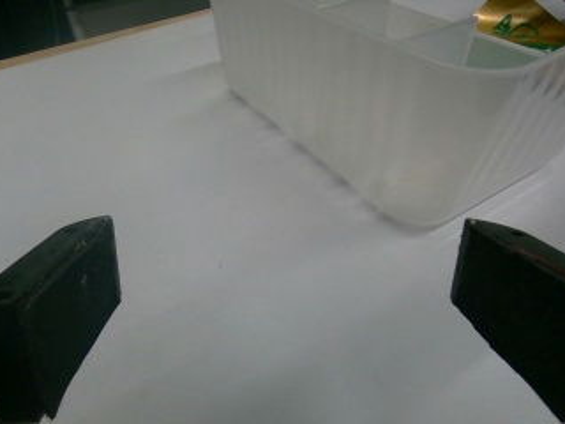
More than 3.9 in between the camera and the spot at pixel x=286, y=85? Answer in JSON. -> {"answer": true}
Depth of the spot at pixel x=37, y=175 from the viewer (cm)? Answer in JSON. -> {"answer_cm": 24.3}
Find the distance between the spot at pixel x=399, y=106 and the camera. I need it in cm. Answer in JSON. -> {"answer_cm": 17.2}
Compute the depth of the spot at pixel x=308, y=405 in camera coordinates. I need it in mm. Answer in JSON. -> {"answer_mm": 148}
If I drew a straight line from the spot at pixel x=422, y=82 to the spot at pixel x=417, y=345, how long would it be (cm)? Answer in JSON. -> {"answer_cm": 10.9}
